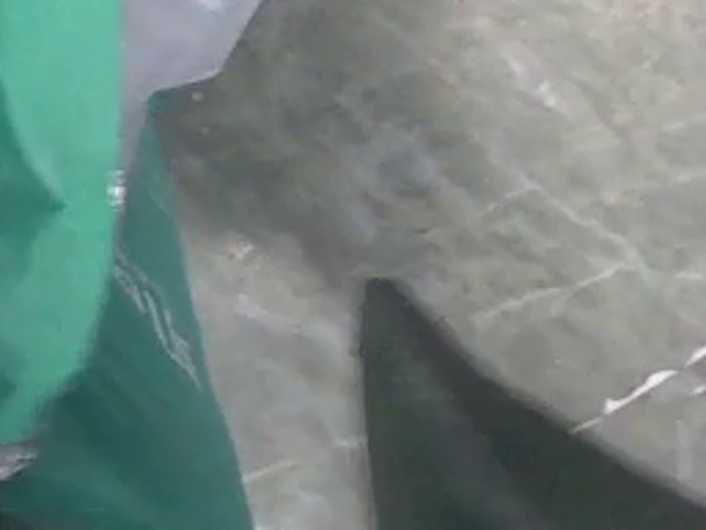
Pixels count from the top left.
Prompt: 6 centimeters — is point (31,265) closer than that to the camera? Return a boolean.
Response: false

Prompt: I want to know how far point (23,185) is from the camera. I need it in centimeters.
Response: 12.3 centimeters

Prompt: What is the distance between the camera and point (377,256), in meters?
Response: 0.371 meters

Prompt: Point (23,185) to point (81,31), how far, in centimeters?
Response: 1.9 centimeters

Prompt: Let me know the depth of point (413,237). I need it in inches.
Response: 14.5 inches

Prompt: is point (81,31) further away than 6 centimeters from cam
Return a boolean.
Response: true

